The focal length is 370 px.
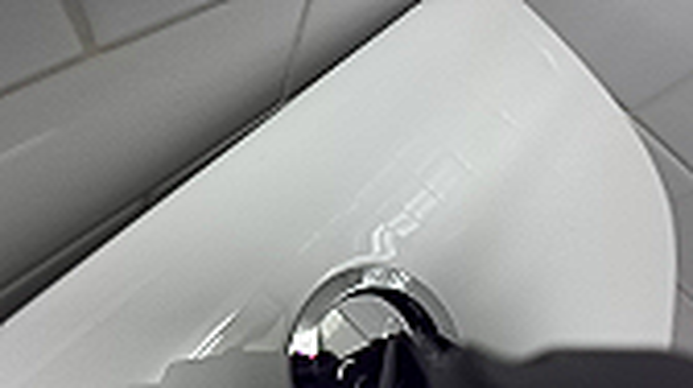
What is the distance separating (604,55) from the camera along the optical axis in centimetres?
25.6

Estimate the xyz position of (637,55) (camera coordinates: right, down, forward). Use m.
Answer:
(0.195, -0.098, 0.243)

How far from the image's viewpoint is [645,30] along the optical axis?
234mm

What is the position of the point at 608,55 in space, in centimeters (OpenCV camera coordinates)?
(18.4, -10.2, 25.4)

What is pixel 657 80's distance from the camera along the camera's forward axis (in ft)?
0.797

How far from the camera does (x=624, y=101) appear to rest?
0.860ft

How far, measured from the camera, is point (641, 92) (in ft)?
0.829

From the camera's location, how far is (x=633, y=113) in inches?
10.40

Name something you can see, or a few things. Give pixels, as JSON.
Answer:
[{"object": "flush button", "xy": [369, 319]}]

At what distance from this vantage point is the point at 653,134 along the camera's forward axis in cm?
26.1

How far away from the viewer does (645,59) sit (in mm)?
242
